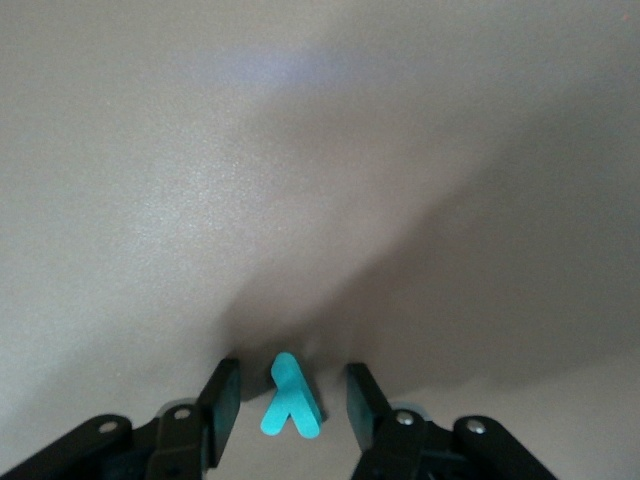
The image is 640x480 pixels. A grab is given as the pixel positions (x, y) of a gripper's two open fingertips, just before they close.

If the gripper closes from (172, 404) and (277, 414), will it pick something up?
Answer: No

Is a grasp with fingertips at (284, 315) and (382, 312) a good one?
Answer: No

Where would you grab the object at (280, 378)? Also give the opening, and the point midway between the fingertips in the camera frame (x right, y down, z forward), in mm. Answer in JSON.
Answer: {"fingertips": [[240, 387], [349, 393]], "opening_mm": 44, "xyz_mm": [-11, 59, 153]}

